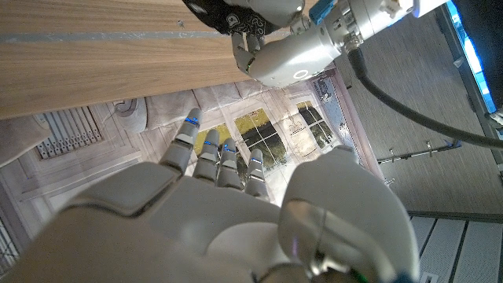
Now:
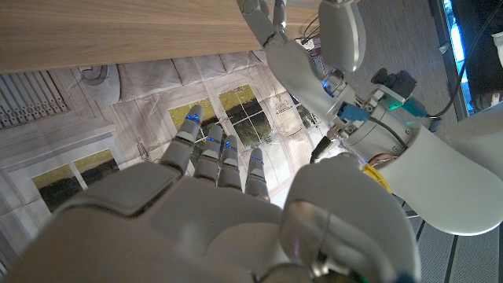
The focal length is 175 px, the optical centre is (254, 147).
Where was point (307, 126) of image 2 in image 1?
[322, 146]
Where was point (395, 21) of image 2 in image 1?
[403, 40]
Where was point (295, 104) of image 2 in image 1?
[309, 125]
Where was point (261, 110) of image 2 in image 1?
[275, 132]
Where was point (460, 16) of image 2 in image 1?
[471, 31]
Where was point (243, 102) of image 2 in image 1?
[257, 125]
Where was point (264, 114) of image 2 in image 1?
[278, 136]
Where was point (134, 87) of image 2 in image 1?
[158, 116]
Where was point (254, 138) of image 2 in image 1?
[269, 160]
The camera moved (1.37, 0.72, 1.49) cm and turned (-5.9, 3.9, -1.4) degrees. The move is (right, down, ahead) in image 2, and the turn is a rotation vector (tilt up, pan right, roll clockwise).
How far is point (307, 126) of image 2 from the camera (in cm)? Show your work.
Same point in image 1: (322, 146)
Lens distortion: small
Without the rotation = (322, 146) rotated by (5.9, -3.9, 1.4) degrees = (309, 130)
Disparity in y = 130 - 126 = 4 px, too small to triangulate
Estimated depth ≈ 84.6 cm
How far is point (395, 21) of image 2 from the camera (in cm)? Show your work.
Same point in image 1: (403, 40)
Lens distortion: small, but non-square pixels can throw off triangulation
Estimated depth ≈ 152.7 cm
